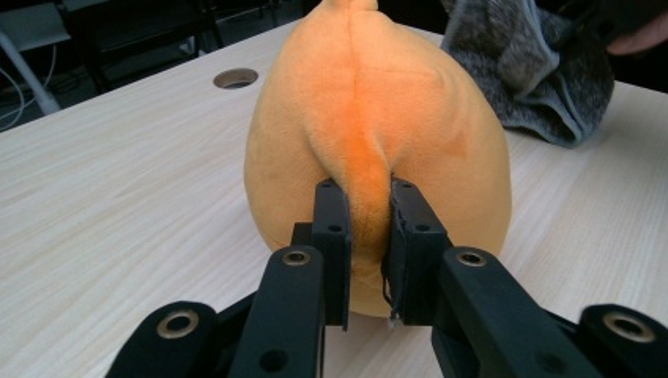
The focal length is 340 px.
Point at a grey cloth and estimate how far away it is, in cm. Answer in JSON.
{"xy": [545, 87], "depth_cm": 27.1}
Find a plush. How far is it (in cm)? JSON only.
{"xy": [374, 112], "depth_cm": 10.2}
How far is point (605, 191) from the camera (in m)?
0.243
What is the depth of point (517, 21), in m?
0.249
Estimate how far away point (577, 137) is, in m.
0.272
